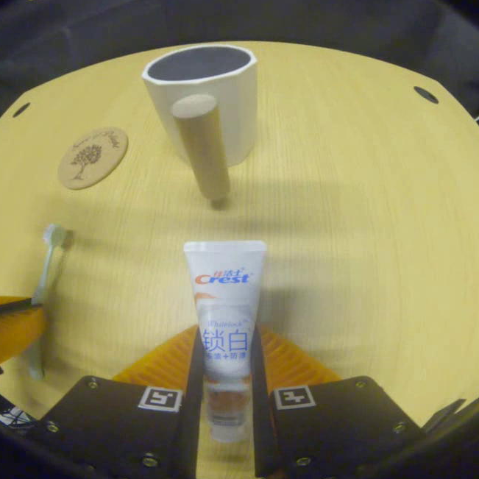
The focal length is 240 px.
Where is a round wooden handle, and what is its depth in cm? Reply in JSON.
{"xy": [202, 148], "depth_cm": 10.8}
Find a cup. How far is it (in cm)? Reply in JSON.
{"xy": [207, 96], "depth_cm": 9.4}
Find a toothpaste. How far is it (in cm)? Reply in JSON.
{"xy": [226, 302], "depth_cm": 11.5}
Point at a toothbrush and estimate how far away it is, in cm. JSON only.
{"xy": [48, 258], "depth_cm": 16.5}
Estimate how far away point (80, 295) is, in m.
0.160
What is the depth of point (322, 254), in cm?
16.0
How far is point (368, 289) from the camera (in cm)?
14.7
